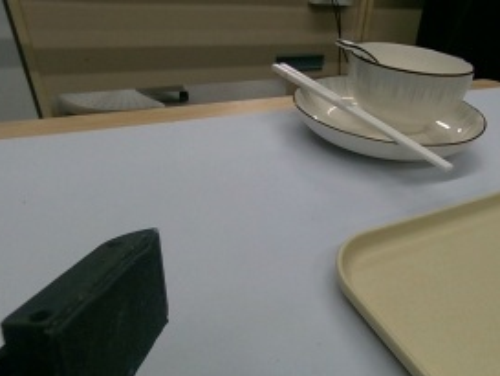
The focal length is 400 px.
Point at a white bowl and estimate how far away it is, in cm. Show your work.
Location: (411, 87)
Endpoints: (352, 81), (462, 97)
Span in pixels = √((462 − 352)² + (97 − 81)²) = 111 px
True span ≈ 9.7 cm
Depth = focal length × true span / span in pixels = 400 × 9.7 / 111 = 35.0 cm
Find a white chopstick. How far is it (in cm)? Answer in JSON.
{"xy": [422, 149], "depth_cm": 28.5}
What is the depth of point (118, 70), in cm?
122.0
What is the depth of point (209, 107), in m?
0.474
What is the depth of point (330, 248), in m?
0.241
